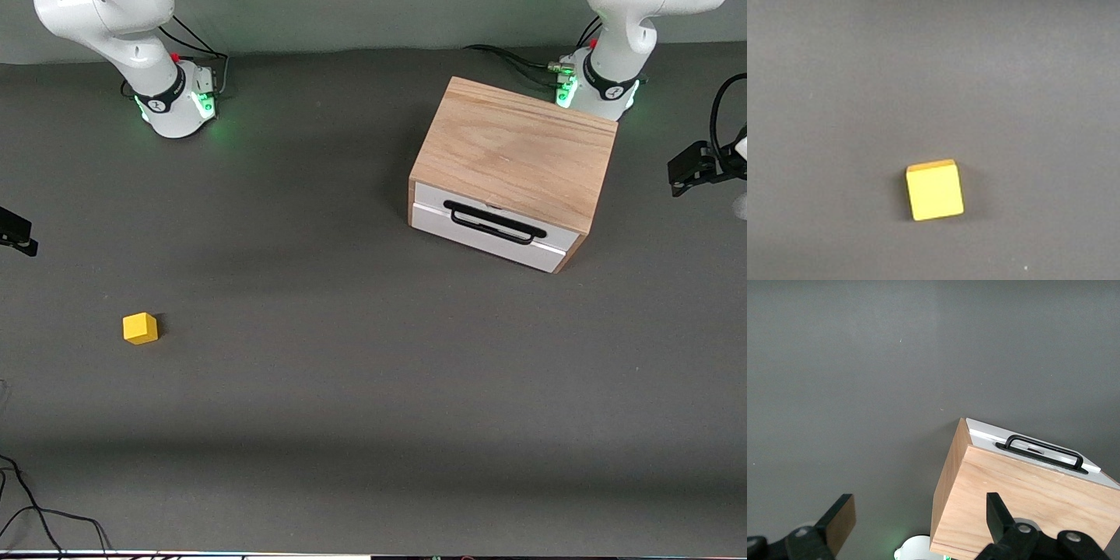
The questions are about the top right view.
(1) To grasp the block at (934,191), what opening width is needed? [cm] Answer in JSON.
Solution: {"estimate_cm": 4.9}
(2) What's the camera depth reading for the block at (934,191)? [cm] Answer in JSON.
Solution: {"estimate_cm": 53.1}
